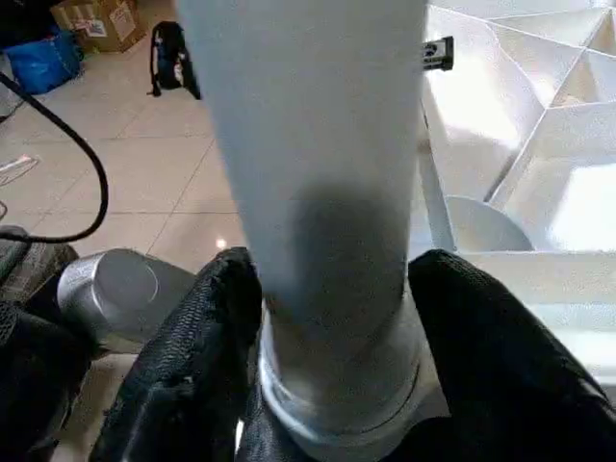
the spot at column 383, row 429 depth (from camera)	9.8 cm
the spot at column 375, row 379 depth	9.4 cm
true distance the spot at column 375, row 379 to the spot at column 383, row 429	1.6 cm
